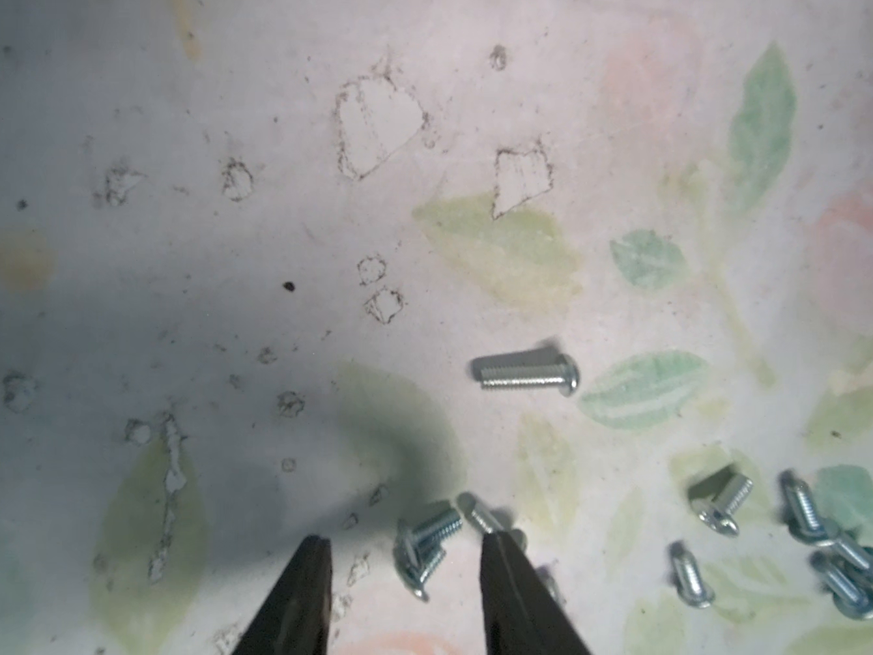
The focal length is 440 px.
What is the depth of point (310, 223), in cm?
9.8
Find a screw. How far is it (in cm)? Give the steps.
Location: (510, 376)
Edges: (482, 367), (578, 376)
Span in pixels = √((578 − 482)² + (376 − 367)²) = 96 px
Real span ≈ 2.3 cm
Depth = focal length × real span / span in pixels = 440 × 2.3 / 96 = 10.5 cm
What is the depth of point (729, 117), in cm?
10.8
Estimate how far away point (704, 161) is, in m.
0.109
